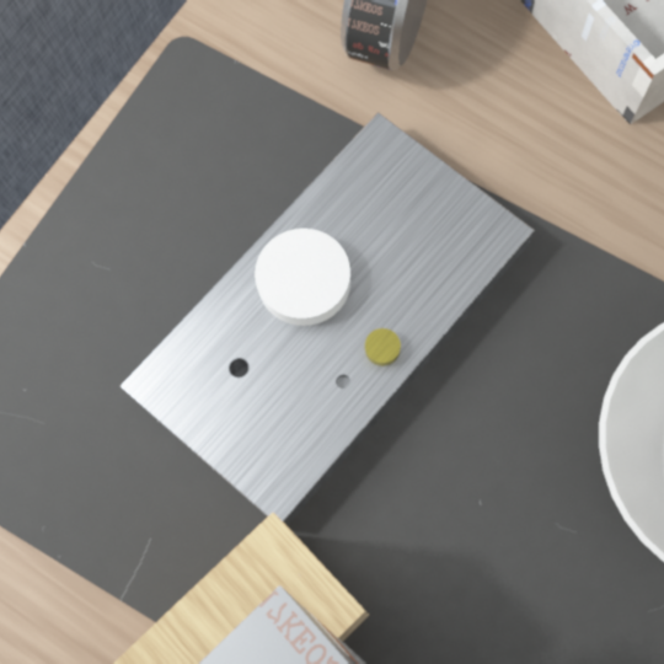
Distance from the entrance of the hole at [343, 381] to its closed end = 0.5 cm
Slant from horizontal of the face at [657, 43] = 0°
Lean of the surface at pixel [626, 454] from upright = 43°
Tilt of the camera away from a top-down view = 17°
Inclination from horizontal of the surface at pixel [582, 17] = 90°
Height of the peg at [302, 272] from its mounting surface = 1.4 cm
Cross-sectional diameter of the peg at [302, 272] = 5.1 cm
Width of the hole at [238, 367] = 1.1 cm
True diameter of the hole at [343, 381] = 0.8 cm
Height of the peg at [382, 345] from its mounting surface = 0.7 cm
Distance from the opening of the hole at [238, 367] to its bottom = 2.0 cm
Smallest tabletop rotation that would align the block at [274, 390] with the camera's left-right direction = 49°
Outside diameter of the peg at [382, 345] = 1.9 cm
